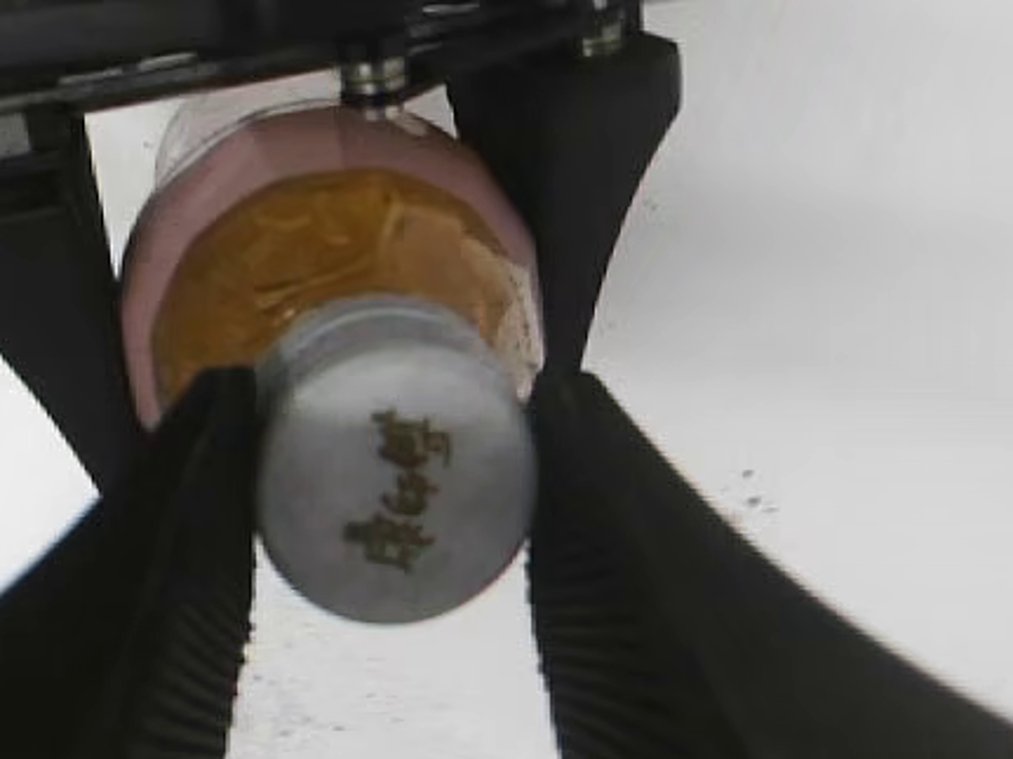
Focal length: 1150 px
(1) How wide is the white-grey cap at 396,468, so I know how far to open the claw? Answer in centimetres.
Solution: 2.6
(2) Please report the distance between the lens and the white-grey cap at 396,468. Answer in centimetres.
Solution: 11.0
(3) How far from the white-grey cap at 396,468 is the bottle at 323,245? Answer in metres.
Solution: 0.040
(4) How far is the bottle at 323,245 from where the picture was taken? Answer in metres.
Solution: 0.143
